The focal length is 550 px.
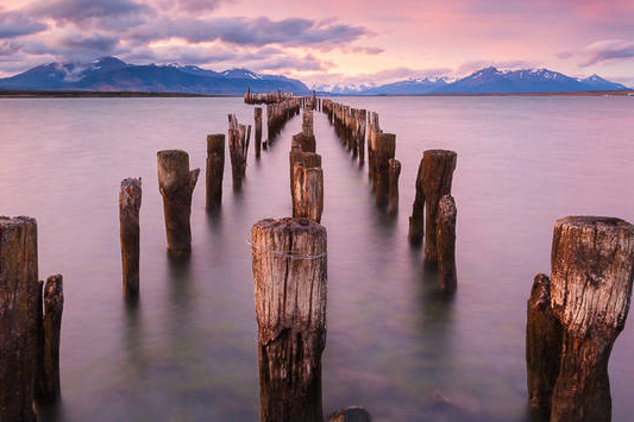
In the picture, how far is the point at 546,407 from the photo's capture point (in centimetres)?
409

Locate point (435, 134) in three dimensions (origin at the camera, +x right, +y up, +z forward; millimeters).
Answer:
(7724, 4959, 35758)

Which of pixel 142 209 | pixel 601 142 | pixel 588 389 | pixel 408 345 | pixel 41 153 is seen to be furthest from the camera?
pixel 601 142

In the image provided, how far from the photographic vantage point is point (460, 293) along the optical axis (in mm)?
6756

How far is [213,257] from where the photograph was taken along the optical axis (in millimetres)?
8210

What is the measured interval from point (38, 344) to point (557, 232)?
3667mm

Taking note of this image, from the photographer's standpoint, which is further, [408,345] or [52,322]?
[408,345]

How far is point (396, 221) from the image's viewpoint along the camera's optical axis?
34.4ft

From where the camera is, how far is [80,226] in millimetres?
10207

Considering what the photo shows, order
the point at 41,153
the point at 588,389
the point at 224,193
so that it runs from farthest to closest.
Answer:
the point at 41,153 → the point at 224,193 → the point at 588,389

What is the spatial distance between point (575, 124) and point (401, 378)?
4801 centimetres

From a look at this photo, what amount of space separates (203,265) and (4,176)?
38.8 ft

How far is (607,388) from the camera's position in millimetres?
3505

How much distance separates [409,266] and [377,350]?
261cm

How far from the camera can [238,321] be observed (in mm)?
5990

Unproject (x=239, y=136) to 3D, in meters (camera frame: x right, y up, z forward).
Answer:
(-2.14, 2.06, 14.97)

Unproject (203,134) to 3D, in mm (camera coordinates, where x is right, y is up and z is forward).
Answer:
(-6767, 4548, 32386)

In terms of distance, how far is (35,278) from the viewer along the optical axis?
3580mm

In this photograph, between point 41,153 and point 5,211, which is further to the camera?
point 41,153

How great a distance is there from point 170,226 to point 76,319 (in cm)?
231

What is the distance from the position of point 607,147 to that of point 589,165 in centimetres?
736

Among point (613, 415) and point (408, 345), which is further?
point (408, 345)

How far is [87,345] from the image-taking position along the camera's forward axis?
5.37 metres
